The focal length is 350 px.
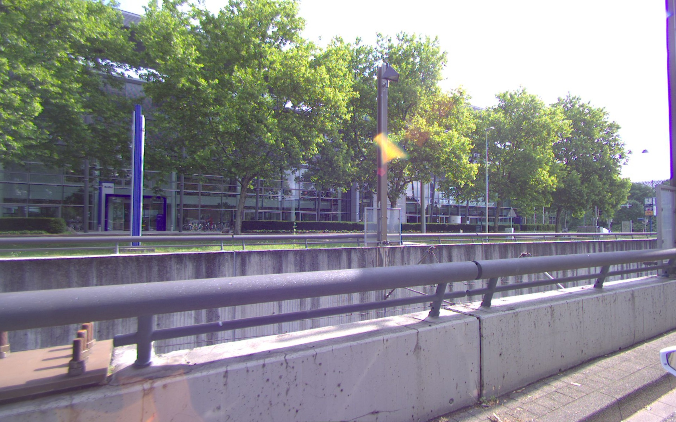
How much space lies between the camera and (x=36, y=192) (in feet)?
128

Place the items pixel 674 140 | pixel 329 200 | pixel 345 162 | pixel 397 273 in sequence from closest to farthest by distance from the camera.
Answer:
pixel 674 140 < pixel 397 273 < pixel 345 162 < pixel 329 200

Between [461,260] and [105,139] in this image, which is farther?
[105,139]

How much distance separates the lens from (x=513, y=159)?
33709mm

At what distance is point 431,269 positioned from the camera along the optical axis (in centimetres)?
1310

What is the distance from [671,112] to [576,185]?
40.0 meters

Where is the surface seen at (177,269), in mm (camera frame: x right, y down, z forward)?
(-4071, 1351, 8664)

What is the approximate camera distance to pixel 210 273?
29.7 feet

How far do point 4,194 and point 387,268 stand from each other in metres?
41.6

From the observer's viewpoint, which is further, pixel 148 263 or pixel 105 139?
pixel 105 139

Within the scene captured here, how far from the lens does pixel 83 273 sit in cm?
765

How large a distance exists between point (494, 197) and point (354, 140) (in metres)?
14.5

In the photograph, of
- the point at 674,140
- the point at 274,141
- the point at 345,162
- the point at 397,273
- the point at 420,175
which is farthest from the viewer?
the point at 420,175

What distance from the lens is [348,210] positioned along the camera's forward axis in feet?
173

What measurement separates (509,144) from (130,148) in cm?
3798

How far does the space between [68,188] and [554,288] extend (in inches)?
1909

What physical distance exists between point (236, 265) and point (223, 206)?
117 ft

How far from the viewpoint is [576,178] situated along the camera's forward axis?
37909mm

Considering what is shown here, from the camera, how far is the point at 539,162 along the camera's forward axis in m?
32.9

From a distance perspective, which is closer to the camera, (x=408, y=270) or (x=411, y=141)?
(x=408, y=270)

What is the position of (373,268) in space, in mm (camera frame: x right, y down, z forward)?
(1095, 1792, 11661)

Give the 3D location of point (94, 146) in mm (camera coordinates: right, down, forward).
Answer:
(-15617, -4089, 21987)

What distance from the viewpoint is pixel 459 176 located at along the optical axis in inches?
1064
